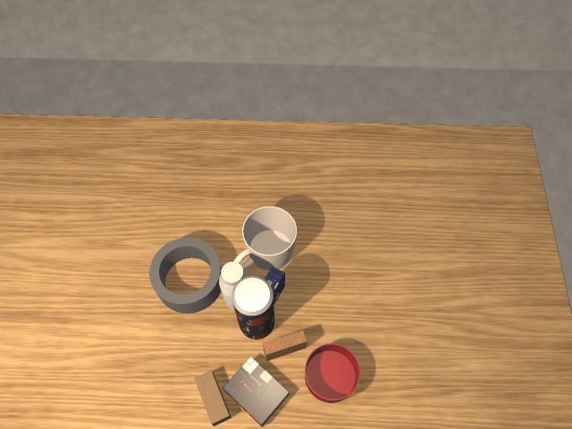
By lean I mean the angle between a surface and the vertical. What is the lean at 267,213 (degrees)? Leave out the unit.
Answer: 2
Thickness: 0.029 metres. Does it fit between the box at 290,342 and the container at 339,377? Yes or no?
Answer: no
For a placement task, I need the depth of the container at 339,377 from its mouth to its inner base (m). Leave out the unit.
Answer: 0.035
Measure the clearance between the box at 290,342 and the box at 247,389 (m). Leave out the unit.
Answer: 0.013
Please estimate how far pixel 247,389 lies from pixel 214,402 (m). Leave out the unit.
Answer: 0.046
